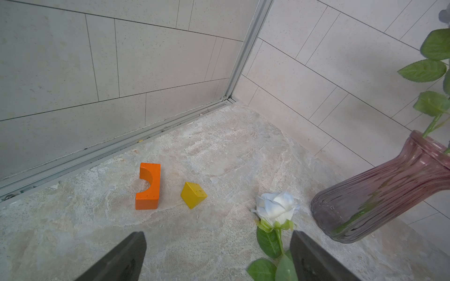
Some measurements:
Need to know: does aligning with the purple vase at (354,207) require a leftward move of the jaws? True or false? false
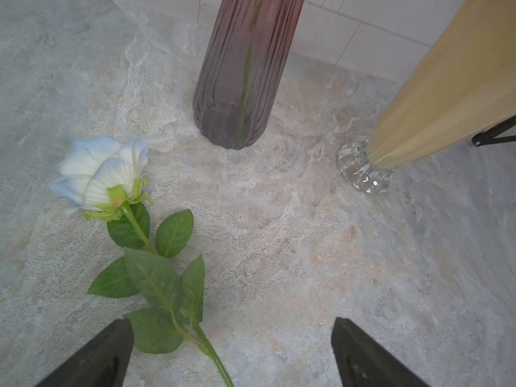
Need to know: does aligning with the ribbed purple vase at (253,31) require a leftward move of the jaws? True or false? false
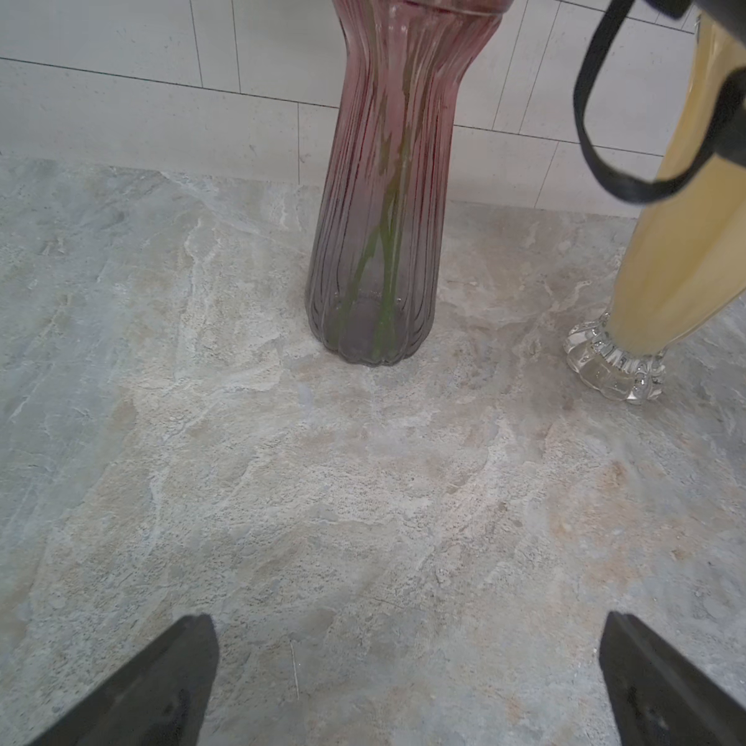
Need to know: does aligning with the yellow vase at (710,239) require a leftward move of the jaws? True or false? false
